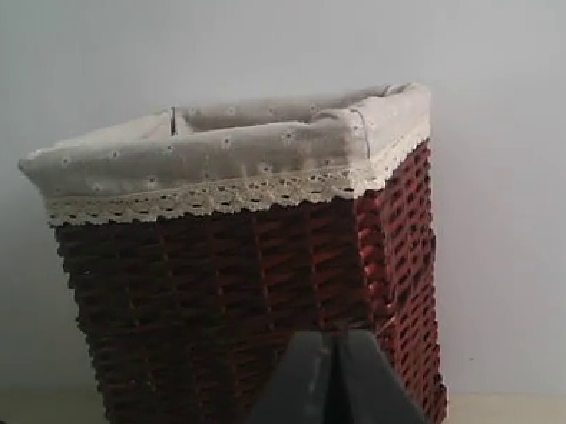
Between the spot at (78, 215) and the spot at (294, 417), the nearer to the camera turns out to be the spot at (294, 417).
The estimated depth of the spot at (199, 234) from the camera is 0.547 m.
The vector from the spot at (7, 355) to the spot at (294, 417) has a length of 0.937 m.
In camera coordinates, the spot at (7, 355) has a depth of 0.943 m.
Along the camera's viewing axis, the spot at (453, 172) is 0.693 m out.
